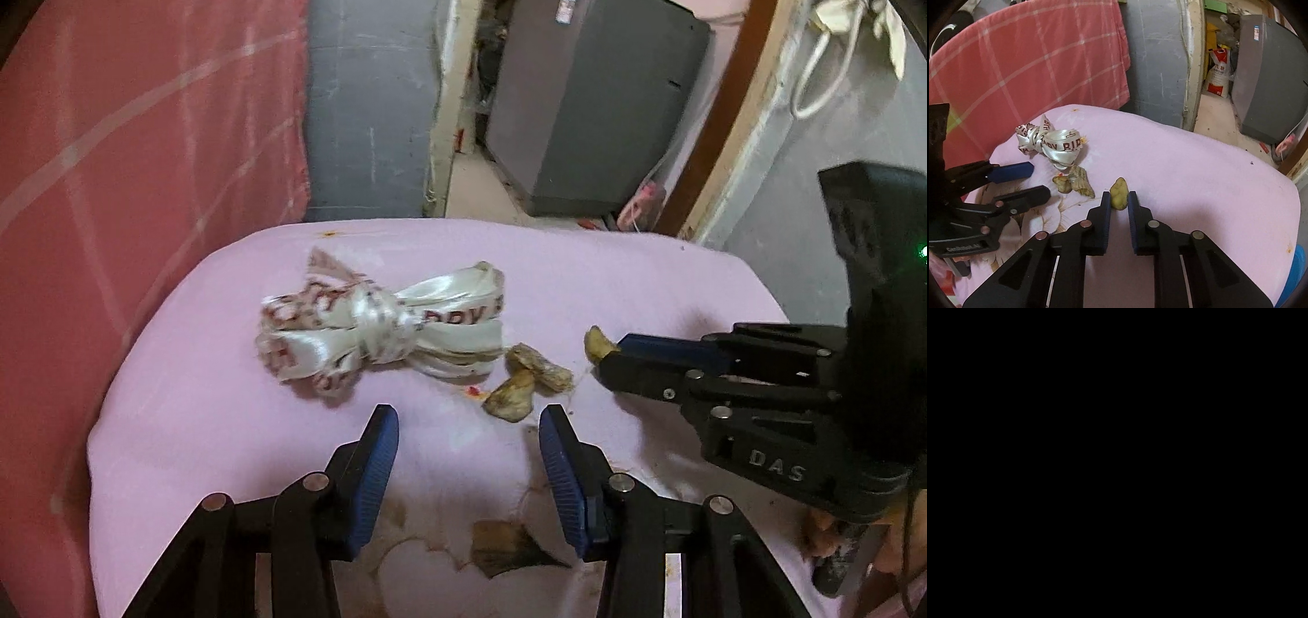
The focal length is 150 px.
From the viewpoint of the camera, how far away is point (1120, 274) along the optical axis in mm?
78

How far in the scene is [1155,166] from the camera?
0.13 metres

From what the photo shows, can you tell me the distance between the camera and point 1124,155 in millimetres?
149

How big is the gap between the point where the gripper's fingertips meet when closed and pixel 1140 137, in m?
0.07

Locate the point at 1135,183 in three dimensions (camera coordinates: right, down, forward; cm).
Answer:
(1.7, 2.2, 12.6)

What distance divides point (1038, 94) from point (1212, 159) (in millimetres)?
316

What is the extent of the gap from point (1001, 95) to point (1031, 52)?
97 mm

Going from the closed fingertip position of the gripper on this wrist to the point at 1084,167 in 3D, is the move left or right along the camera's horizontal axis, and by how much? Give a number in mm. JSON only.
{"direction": "left", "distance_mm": 34}

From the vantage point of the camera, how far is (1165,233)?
68 millimetres

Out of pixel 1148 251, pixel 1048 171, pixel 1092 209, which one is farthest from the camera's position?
pixel 1048 171

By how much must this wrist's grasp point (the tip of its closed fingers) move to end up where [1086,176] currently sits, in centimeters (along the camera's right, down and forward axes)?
(-3.1, -1.9, 1.1)

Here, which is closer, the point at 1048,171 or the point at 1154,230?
the point at 1154,230

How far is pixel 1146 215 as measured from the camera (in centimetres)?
8.9

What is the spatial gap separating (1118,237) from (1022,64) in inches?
11.83

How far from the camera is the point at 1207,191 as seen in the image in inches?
4.13

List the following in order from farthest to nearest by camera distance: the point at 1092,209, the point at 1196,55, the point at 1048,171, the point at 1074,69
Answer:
1. the point at 1196,55
2. the point at 1074,69
3. the point at 1048,171
4. the point at 1092,209

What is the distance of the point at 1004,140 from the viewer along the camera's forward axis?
9.11 inches

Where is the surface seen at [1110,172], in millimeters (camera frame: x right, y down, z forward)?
(-6, 14, 138)

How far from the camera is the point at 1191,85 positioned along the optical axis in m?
0.44

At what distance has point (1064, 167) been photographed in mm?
144

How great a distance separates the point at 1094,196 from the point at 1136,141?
2.95 inches

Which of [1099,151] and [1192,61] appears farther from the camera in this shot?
[1192,61]

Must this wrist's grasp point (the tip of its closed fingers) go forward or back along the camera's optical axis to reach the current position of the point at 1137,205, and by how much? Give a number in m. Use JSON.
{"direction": "back", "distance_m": 0.029}

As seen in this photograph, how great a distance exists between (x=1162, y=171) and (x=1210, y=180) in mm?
47

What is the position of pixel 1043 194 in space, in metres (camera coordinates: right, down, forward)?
(-0.065, 0.032, 0.115)

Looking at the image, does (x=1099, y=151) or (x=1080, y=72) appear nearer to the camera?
(x=1099, y=151)
